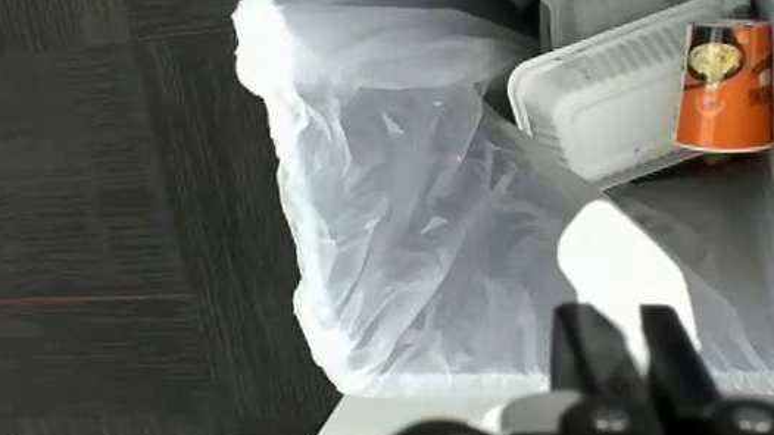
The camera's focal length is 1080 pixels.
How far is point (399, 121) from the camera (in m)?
0.876
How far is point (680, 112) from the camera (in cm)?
101.1
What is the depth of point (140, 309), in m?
1.810
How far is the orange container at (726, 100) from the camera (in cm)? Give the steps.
True size ≈ 11.7 cm
Opposite edges: (725, 22), (725, 153)
Size in the image = 153 - 22 = 131 px
Distance from the camera = focal length · true size / size in the image = 1080 · 11.7 / 131 = 96.5 cm
